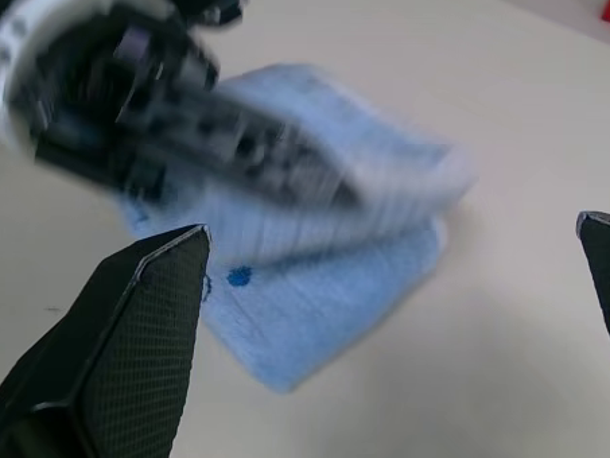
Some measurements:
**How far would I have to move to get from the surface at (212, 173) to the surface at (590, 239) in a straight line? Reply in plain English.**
Just about 4.4 inches.

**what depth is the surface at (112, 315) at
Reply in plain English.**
Somewhere near 2.7 inches.

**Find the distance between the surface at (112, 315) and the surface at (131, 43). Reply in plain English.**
Estimated: 5.1 inches.

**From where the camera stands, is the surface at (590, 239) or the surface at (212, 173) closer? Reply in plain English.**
Looks like the surface at (590, 239).

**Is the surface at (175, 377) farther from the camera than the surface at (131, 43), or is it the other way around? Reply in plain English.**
The surface at (131, 43) sits farther back.

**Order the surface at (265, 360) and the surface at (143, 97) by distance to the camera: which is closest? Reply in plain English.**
The surface at (143, 97), by the look of it.

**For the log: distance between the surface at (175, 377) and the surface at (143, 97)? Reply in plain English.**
About 4.4 inches apart.

